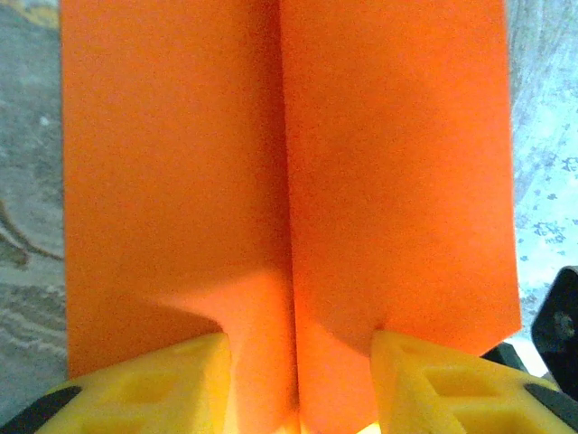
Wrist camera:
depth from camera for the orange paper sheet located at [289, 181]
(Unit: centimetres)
9.8 centimetres.

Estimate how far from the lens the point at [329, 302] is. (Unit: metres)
0.100 metres.

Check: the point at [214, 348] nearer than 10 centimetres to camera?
Yes.

